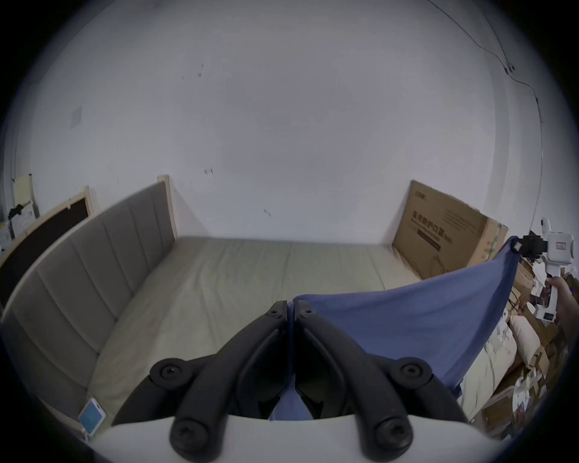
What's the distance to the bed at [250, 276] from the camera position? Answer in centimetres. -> 72.6 centimetres
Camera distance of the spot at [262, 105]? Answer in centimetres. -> 69.4 centimetres
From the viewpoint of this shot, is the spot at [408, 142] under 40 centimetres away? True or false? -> False
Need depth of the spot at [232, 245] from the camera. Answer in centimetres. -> 93.7 centimetres
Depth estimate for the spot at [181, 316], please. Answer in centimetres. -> 48.1 centimetres
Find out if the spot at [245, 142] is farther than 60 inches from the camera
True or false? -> False
